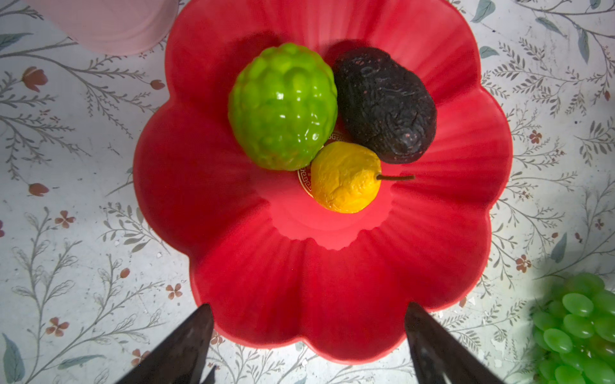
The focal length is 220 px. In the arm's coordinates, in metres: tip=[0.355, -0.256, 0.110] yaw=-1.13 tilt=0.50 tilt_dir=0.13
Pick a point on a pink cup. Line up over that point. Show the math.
Pink cup: at (110, 23)
Going straight down, the gripper lands at: (288, 259)
Gap right in the image ≈ -0.114 m
Gap up in the image ≈ 0.152 m
Image right, in the arm's axes = (cos(yaw), sin(yaw)) = (cos(-1.13), sin(-1.13)) = (0.427, -0.904)
Image up, in the arm's axes = (-sin(yaw), cos(yaw)) = (0.904, 0.427)
Move = gap right · image right + gap up · image up = -0.114 · (0.427, -0.904) + 0.152 · (0.904, 0.427) = (0.089, 0.168) m
New position = tip + move = (0.355, -0.256) + (0.089, 0.168) = (0.444, -0.088) m
Length of the move = √(0.089² + 0.168²) = 0.190 m
Lined up before moving (within 0.02 m)? 0.190 ≥ 0.02, so no
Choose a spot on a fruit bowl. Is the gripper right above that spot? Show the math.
Fruit bowl: at (432, 249)
Going straight down, the gripper lands at: (288, 259)
Gap right in the image ≈ 0.120 m
Gap up in the image ≈ 0.005 m
Image right, in the arm's axes = (cos(yaw), sin(yaw)) = (cos(-1.13), sin(-1.13)) = (0.427, -0.904)
Image up, in the arm's axes = (-sin(yaw), cos(yaw)) = (0.904, 0.427)
Move = gap right · image right + gap up · image up = 0.120 · (0.427, -0.904) + 0.005 · (0.904, 0.427) = (0.056, -0.106) m
New position = tip + move = (0.355, -0.256) + (0.056, -0.106) = (0.411, -0.362) m
Length of the move = √(0.056² + (-0.106)²) = 0.120 m
Lined up (within 0.02 m)? 0.120 ≥ 0.02, so no
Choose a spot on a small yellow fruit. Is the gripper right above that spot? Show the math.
Small yellow fruit: at (344, 178)
Going straight down, the gripper lands at: (288, 259)
Gap right in the image ≈ 0.033 m
Gap up in the image ≈ 0.060 m
Image right, in the arm's axes = (cos(yaw), sin(yaw)) = (cos(-1.13), sin(-1.13)) = (0.427, -0.904)
Image up, in the arm's axes = (-sin(yaw), cos(yaw)) = (0.904, 0.427)
Move = gap right · image right + gap up · image up = 0.033 · (0.427, -0.904) + 0.060 · (0.904, 0.427) = (0.068, -0.004) m
New position = tip + move = (0.355, -0.256) + (0.068, -0.004) = (0.423, -0.260) m
Length of the move = √(0.068² + (-0.004)²) = 0.068 m
Lined up (within 0.02 m)? 0.068 ≥ 0.02, so no
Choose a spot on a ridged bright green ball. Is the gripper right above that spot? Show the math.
Ridged bright green ball: at (282, 106)
Going straight down, the gripper lands at: (288, 259)
Gap right in the image ≈ -0.008 m
Gap up in the image ≈ 0.093 m
Image right, in the arm's axes = (cos(yaw), sin(yaw)) = (cos(-1.13), sin(-1.13)) = (0.427, -0.904)
Image up, in the arm's axes = (-sin(yaw), cos(yaw)) = (0.904, 0.427)
Move = gap right · image right + gap up · image up = -0.008 · (0.427, -0.904) + 0.093 · (0.904, 0.427) = (0.081, 0.047) m
New position = tip + move = (0.355, -0.256) + (0.081, 0.047) = (0.436, -0.209) m
Length of the move = √(0.081² + 0.047²) = 0.094 m
Lined up (within 0.02 m)? 0.094 ≥ 0.02, so no
